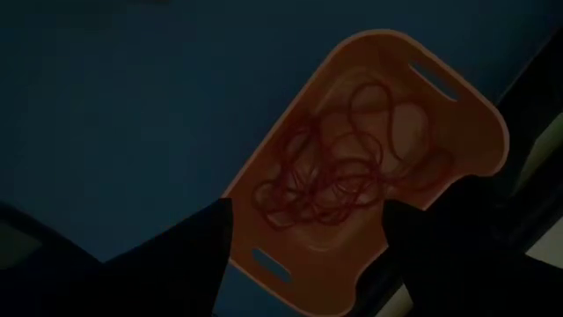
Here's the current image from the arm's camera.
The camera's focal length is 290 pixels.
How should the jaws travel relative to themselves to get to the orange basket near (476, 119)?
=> right 9 cm, up 2 cm, forward 5 cm
